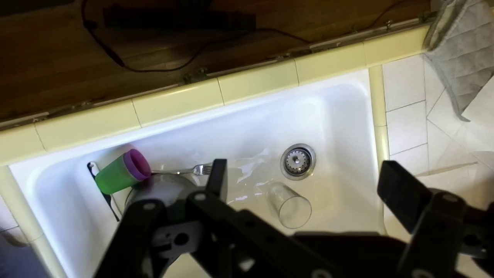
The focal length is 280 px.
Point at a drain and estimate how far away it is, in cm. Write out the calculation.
Location: (297, 163)
Edges: (297, 144), (297, 180)
Span in pixels = 180 - 144 = 36 px
Real span ≈ 10.9 cm
Distance from the camera = focal length · real span / span in pixels = 280 · 10.9 / 36 = 84.8 cm
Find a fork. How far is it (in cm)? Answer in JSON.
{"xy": [201, 170], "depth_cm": 73.3}
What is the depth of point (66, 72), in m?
1.296
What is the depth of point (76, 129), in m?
0.480
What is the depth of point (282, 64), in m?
0.540
